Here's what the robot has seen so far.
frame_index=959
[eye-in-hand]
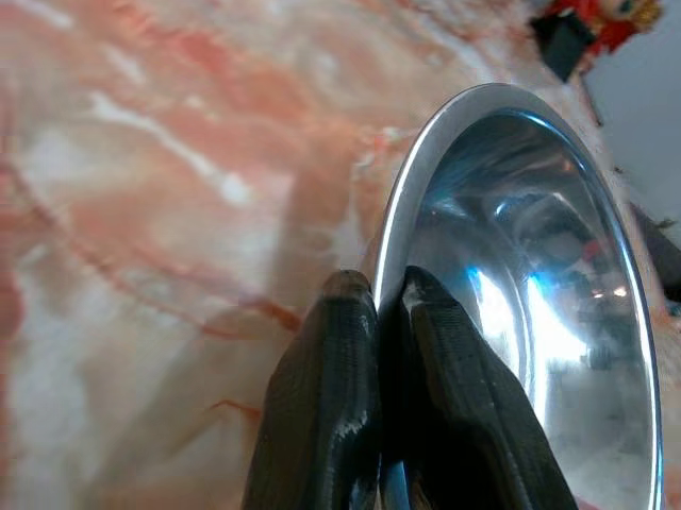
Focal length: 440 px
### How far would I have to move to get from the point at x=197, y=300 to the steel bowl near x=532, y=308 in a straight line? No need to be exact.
It's about 0.14 metres.

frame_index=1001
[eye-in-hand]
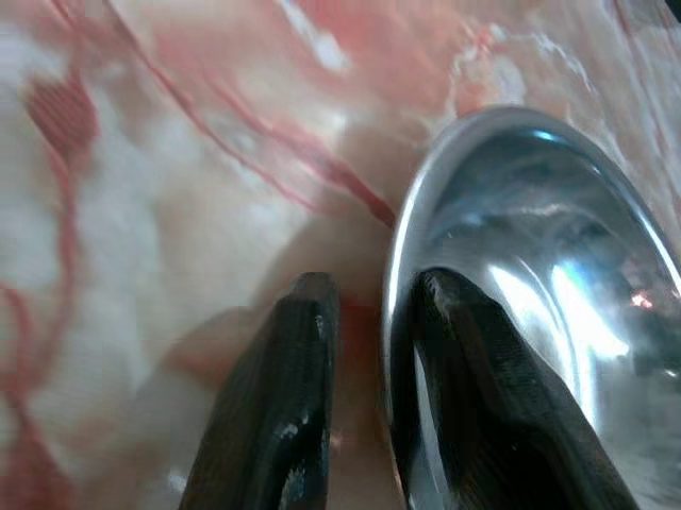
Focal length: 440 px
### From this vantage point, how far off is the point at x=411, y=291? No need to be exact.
The point at x=411, y=291 sits about 0.09 metres away.

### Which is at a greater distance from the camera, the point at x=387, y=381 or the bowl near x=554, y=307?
My answer is the bowl near x=554, y=307.

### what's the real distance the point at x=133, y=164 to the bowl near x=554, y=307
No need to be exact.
That's roughly 0.17 metres.

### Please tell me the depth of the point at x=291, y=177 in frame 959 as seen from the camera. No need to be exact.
0.22 metres or so.

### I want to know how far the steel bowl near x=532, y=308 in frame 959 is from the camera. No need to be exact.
Roughly 0.20 metres.

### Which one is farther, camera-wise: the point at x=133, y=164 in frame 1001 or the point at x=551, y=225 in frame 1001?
The point at x=551, y=225 in frame 1001 is further away.

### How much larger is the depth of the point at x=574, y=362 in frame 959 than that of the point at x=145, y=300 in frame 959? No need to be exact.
About 0.05 metres further away.

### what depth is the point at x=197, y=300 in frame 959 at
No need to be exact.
That's 0.16 metres.

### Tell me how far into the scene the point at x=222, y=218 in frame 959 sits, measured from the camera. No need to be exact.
Depth: 0.19 metres.

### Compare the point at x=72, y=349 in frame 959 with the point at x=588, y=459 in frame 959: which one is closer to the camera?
The nearer one is the point at x=72, y=349 in frame 959.

